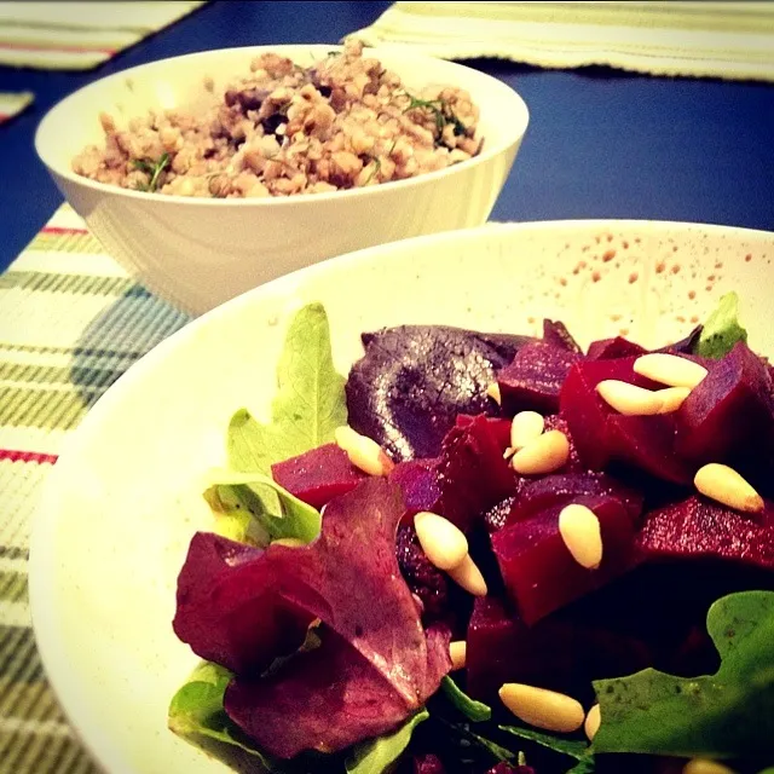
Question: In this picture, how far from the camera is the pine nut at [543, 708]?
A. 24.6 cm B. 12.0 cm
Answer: A

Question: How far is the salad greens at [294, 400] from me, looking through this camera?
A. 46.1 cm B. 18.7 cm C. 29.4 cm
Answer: C

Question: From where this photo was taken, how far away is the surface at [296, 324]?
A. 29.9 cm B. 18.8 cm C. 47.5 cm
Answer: A

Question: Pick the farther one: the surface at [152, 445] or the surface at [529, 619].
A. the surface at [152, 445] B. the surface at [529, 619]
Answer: A

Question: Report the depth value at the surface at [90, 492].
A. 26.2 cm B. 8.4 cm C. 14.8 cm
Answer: A

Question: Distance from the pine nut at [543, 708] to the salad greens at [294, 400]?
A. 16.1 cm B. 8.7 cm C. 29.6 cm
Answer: B

